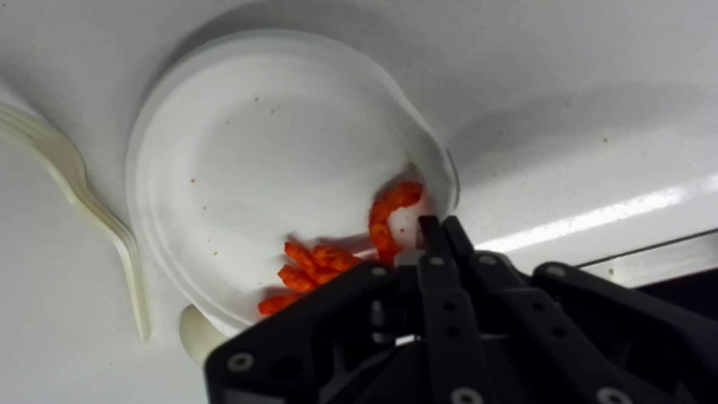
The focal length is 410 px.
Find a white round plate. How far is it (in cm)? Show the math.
Position in the image: (280, 157)
Endpoints: (210, 45), (319, 237)
Size in pixels = sqrt((319 - 210)^2 + (237 - 45)^2) = 221 px
Real size ≈ 9.0 cm
Distance from the camera = focal length * real size / size in pixels = 410 * 9.0 / 221 = 16.7 cm
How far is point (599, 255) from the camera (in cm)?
18.1
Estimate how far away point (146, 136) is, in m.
0.177
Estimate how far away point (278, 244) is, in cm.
19.2
